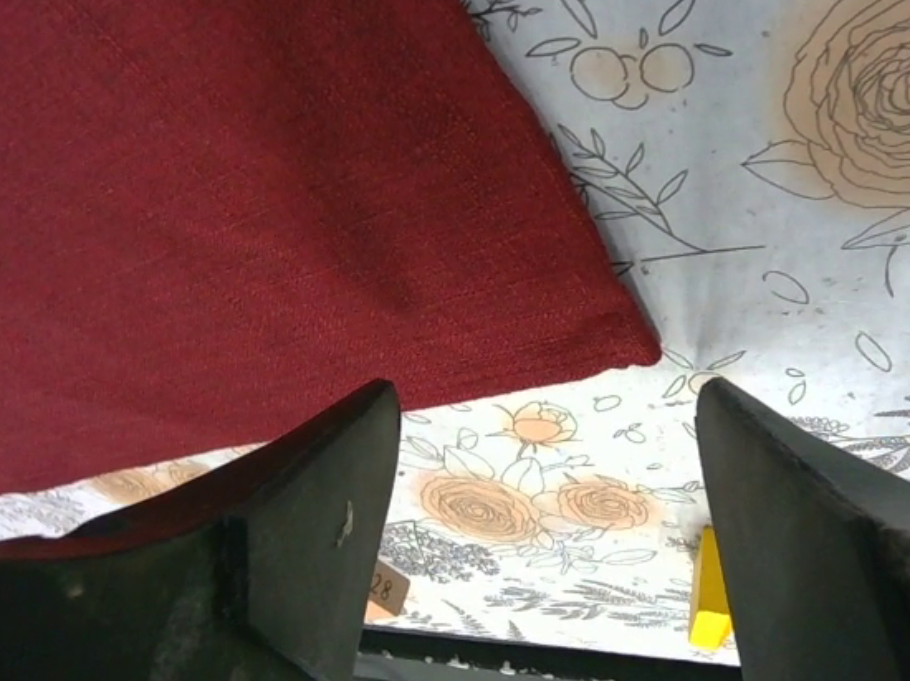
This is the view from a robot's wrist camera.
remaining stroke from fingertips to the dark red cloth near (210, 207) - 3.2 centimeters
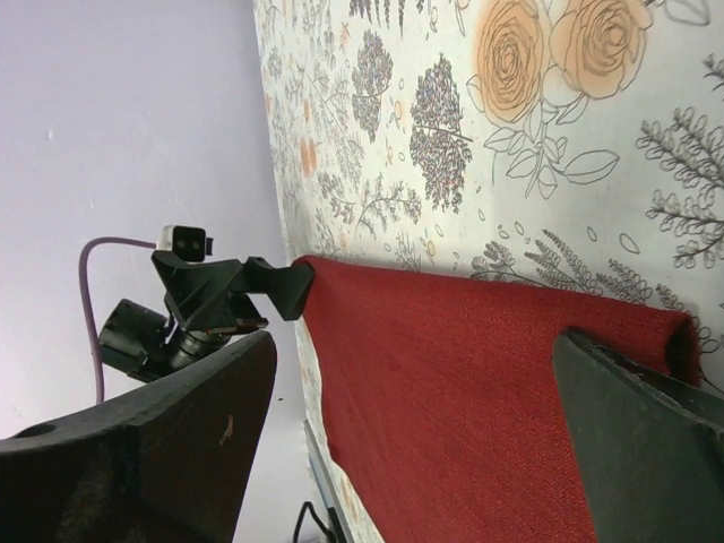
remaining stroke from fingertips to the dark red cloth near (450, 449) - 1.1 centimeters
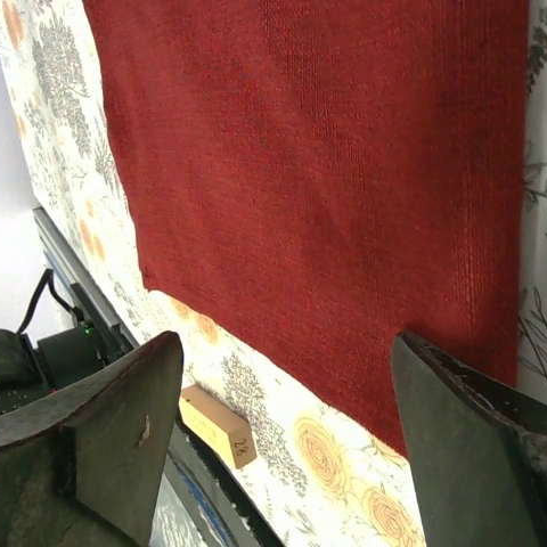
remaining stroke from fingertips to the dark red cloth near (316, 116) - 5.0 centimeters
